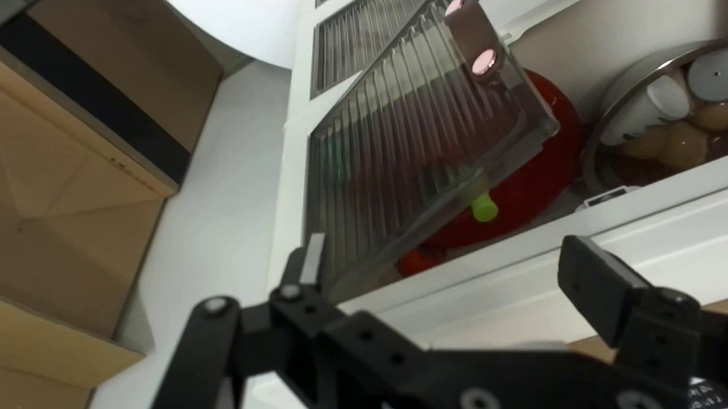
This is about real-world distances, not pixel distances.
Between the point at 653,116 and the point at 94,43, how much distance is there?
1.329m

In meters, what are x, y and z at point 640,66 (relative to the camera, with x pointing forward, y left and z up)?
(0.381, -0.252, 0.126)

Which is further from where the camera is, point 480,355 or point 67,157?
point 67,157

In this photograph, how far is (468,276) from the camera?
0.741ft

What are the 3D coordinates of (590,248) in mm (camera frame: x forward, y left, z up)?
(144, -78, -15)

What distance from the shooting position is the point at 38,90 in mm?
967

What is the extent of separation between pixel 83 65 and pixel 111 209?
39.1 centimetres

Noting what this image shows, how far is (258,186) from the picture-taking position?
3.392 ft

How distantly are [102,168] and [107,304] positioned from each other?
365 mm

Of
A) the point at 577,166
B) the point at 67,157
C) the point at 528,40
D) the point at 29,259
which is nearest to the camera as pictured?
the point at 528,40

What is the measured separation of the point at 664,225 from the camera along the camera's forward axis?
185 mm

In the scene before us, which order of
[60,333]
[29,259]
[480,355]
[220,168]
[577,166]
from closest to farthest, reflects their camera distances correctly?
1. [480,355]
2. [577,166]
3. [60,333]
4. [29,259]
5. [220,168]

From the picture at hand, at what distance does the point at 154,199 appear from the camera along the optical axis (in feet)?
3.917

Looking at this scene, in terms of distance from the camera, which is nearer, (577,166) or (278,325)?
(278,325)

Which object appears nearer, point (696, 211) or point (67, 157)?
point (696, 211)

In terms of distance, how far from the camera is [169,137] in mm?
1265

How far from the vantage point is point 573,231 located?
0.205m

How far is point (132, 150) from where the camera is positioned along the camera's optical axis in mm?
1131

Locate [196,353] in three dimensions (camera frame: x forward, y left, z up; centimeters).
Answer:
(9.2, 3.7, -3.3)

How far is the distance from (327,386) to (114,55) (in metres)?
1.392

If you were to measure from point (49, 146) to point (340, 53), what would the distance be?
873 mm

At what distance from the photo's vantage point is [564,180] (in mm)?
473
